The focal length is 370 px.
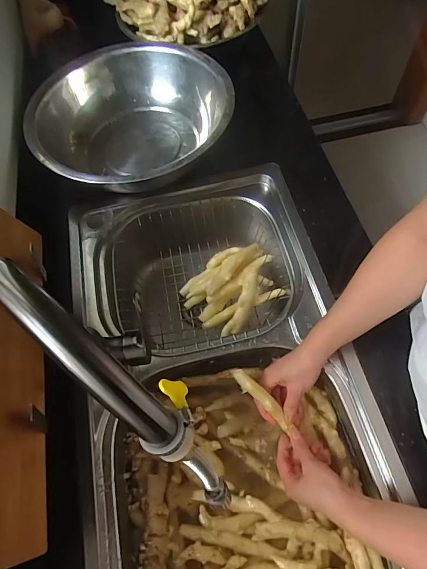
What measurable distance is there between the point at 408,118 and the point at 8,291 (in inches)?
82.85

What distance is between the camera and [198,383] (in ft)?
1.937

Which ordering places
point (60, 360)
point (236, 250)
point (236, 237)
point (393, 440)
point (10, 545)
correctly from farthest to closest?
point (236, 237) > point (236, 250) > point (393, 440) > point (10, 545) > point (60, 360)

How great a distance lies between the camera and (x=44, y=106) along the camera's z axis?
0.688 metres

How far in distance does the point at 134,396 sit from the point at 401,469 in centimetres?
41.6

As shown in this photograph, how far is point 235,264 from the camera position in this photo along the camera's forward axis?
0.679 meters

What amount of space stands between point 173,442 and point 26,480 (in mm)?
242

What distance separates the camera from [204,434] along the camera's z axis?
1.833 ft

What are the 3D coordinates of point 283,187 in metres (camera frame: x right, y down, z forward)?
(0.129, -0.177, 0.674)

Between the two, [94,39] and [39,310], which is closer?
[39,310]

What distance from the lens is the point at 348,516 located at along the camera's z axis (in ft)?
1.362

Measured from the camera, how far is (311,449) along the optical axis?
1.728 ft

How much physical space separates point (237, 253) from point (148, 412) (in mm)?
490

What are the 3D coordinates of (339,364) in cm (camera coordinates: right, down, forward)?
(18.3, 11.7, 53.7)

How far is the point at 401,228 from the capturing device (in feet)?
1.386

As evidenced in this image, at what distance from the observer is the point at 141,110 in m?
0.813

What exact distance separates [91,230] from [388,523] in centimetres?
61.9

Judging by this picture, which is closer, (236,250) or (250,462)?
(250,462)

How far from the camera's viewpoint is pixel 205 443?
0.545m

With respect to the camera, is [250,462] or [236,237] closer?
[250,462]

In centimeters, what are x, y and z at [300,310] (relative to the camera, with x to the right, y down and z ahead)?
(13.8, 4.2, 58.4)

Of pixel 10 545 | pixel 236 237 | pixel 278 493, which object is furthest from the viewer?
pixel 236 237

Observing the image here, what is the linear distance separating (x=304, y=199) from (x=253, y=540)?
0.539 metres
